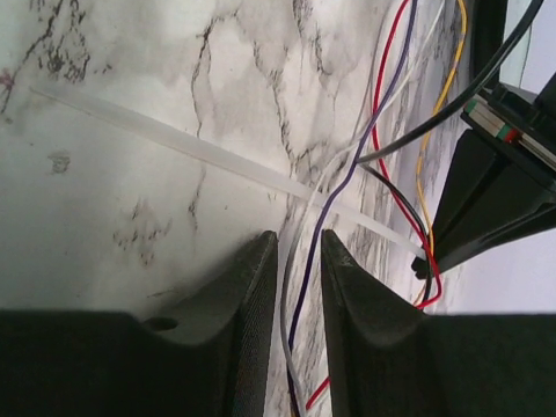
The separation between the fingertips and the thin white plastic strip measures 2.8 inches.
